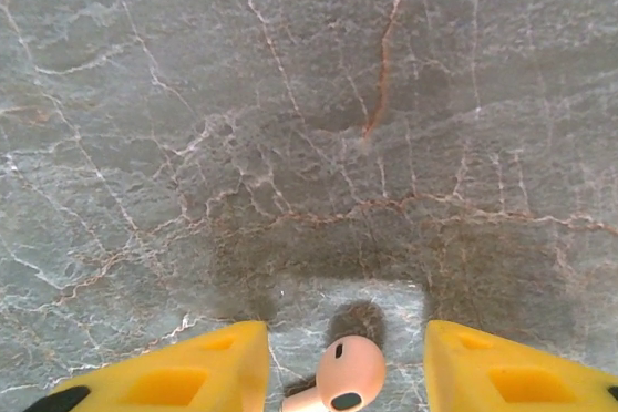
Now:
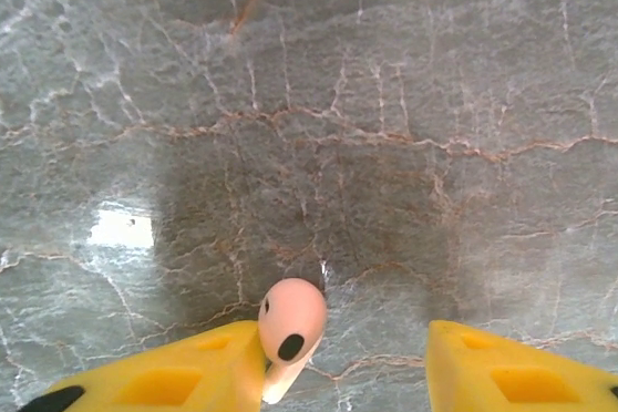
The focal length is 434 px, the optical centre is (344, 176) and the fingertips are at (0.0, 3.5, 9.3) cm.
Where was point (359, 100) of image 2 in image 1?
[479, 184]
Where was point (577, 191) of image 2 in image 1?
out of view
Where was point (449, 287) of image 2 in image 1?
[576, 354]
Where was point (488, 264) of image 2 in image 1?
out of view
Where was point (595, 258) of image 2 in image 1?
out of view
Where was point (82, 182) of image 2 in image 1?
[243, 261]
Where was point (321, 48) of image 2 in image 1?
[443, 142]
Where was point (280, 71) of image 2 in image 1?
[406, 164]
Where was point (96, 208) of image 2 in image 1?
[254, 282]
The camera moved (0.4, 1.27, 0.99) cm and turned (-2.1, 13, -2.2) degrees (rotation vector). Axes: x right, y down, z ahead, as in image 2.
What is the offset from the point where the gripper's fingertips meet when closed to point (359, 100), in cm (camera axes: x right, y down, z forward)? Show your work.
In image 1: (479, 184)
Lens distortion: small
Corrected for the turn = (479, 184) rotated by (2.1, -13, 2.2) degrees = (376, 171)
Disparity in y = 171 - 100 = 71 px
Pixels from centre = 171 - 176 = -5 px
Depth = (focal length * move down - pixels from centre * move ahead) / disparity = (434 * 1.27 - (-5) * 0.99) / 71 = (551.18 - (-4.95)) / 71 = 556.13 / 71 = 7.8 cm
Right of the camera = (x - centre x) * depth / focal length = (359 - 344) * 7.8 / 434 = 0.3 cm
Down from the camera = (y - centre y) * depth / focal length = (100 - 176) * 7.8 / 434 = -1.4 cm
Offset = (right, down, depth) - fingertips = (0.3, -1.4, 7.8) - (0.0, 3.5, 9.3) = (0.3, -4.9, -1.5) cm
If I closed now, would that point be between the fingertips? no
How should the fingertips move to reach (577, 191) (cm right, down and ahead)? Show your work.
In image 1: out of view, so can't triangulate
Estimated depth ≈ 9.1 cm
Right of the camera = (x - centre x) * depth / focal length = (577 - 344) * 9.1 / 434 = 4.9 cm
Down from the camera = (y - centre y) * depth / focal length = (191 - 176) * 9.1 / 434 = 0.3 cm
Offset = (right, down, depth) - fingertips = (4.9, 0.3, 9.1) - (0.0, 3.5, 9.3) = (4.9, -3.2, -0.2) cm
If I closed now, would that point be between the fingertips? no
